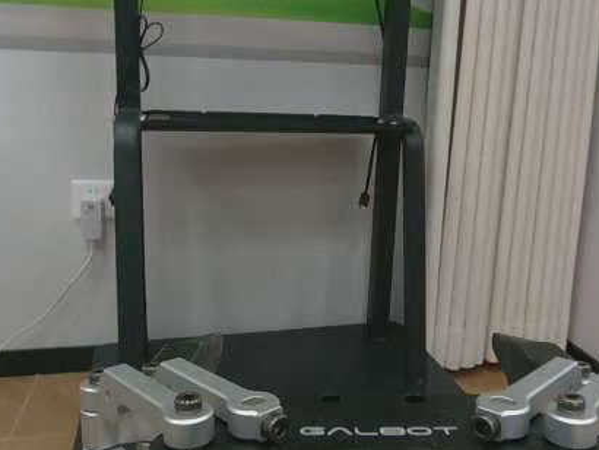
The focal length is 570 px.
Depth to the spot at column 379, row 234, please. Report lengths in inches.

49.6 inches

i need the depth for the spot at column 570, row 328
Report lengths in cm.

137.3 centimetres

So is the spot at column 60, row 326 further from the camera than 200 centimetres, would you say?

No

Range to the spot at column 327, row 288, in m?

1.381 metres

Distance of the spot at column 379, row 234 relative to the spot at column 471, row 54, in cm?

42.5 centimetres

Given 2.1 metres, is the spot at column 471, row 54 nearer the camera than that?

Yes

